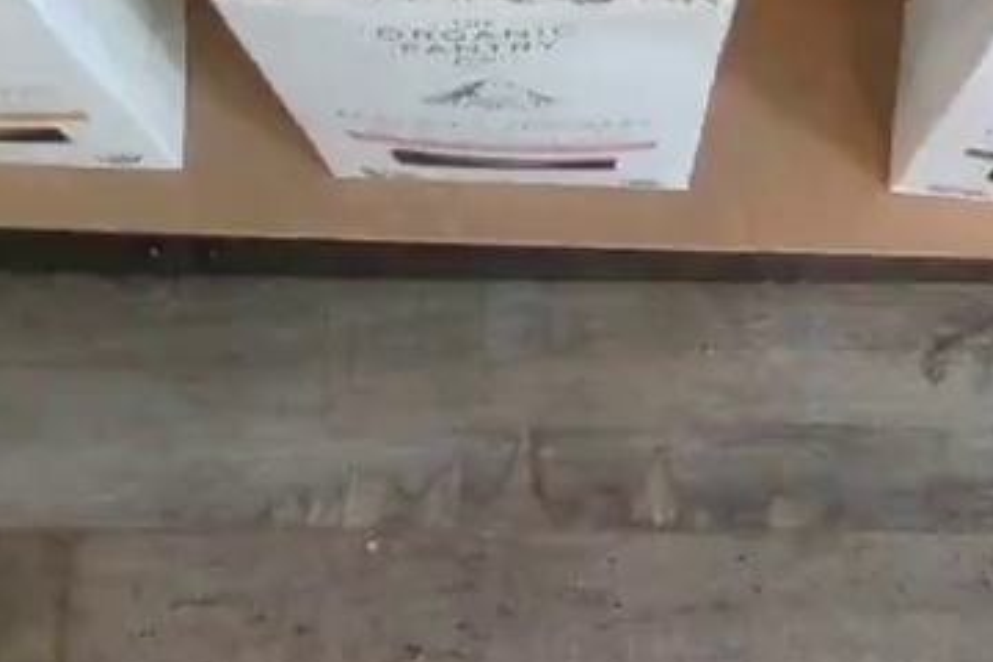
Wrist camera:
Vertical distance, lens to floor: 61.7 cm
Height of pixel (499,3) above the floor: 25.0 cm
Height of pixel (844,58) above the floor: 7.3 cm
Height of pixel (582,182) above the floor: 8.0 cm
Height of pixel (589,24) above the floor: 23.8 cm
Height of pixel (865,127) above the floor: 7.2 cm
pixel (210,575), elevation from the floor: 0.0 cm
